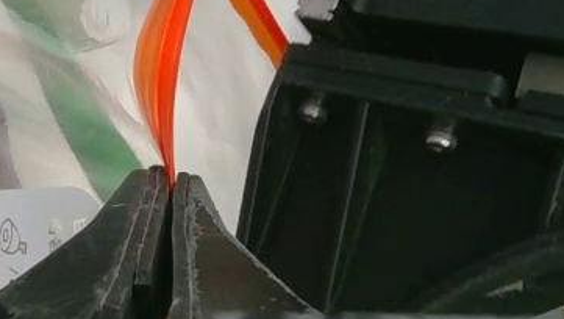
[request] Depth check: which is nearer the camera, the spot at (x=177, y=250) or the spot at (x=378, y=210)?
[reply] In the depth comparison of the spot at (x=177, y=250) and the spot at (x=378, y=210), the closer one is the spot at (x=177, y=250).
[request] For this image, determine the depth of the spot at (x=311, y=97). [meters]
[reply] Looking through the camera, the spot at (x=311, y=97) is about 0.154 meters away.
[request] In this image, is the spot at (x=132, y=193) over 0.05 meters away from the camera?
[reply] yes
